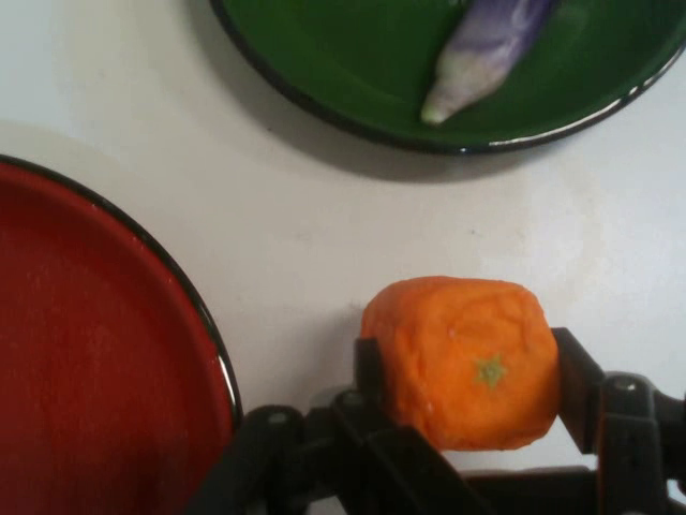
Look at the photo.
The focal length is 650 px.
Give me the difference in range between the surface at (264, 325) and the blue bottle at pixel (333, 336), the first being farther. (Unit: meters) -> Blue bottle not found.
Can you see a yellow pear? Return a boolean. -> False
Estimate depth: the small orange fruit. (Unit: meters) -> About 0.160 metres.
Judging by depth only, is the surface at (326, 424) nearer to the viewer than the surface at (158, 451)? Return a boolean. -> True
